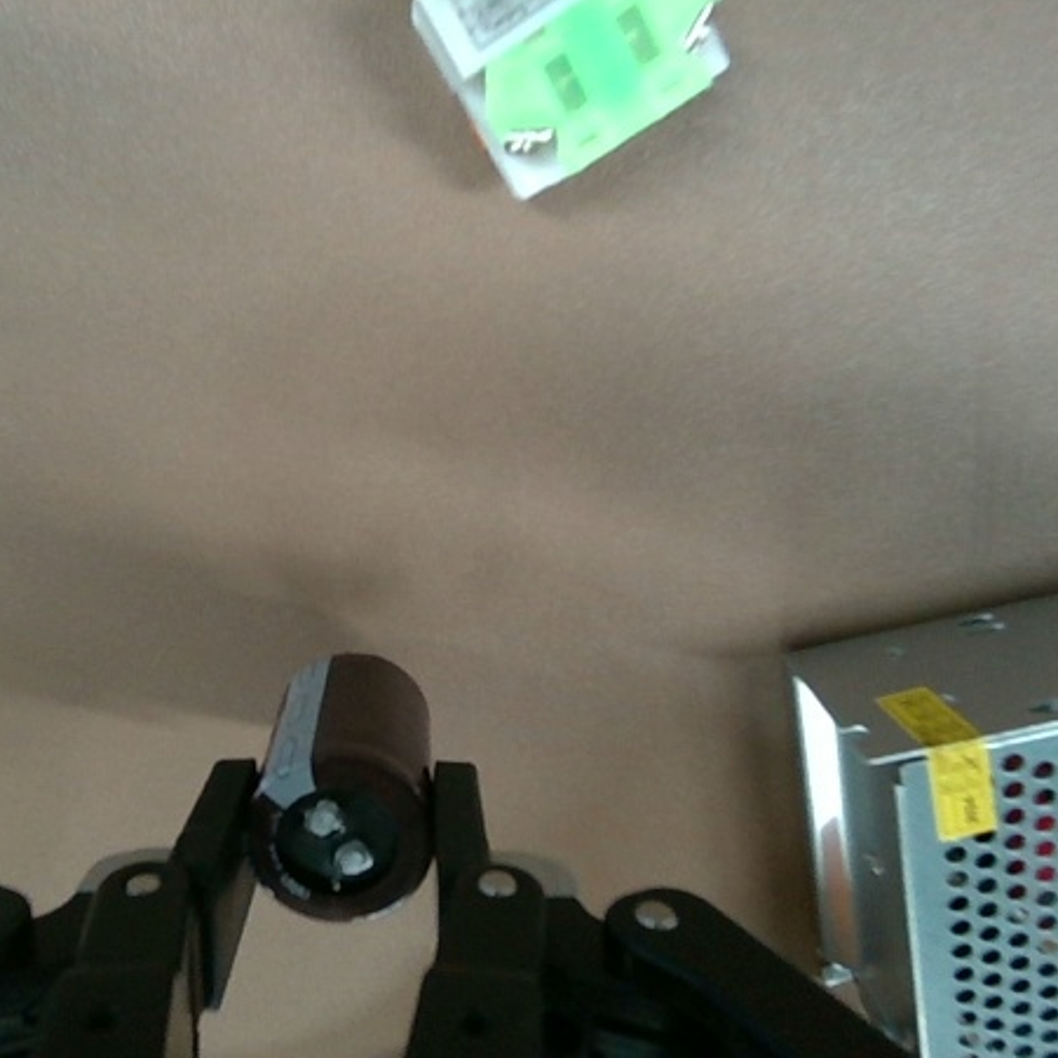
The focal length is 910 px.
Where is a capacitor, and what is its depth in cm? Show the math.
Location: (343, 789)
Opposite edges: (256, 787), (428, 787)
Size in pixels = 428 - 256 = 172 px
True size ~ 2.7 cm
Depth = focal length * true size / size in pixels = 910 * 2.7 / 172 = 14.3 cm
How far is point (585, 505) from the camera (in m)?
0.18
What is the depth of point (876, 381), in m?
0.17
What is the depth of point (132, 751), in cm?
20.5
